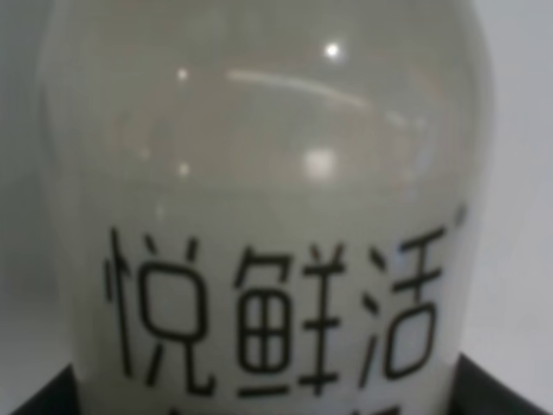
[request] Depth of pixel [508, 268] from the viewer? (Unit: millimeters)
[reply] 182 mm
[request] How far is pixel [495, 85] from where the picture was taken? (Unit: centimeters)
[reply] 18.2 cm
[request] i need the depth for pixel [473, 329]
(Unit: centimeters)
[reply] 18.0 cm
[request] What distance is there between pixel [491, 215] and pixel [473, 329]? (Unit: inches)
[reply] 1.5 in
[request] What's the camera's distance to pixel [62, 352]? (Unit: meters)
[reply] 0.174 m
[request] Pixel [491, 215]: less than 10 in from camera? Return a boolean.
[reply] true
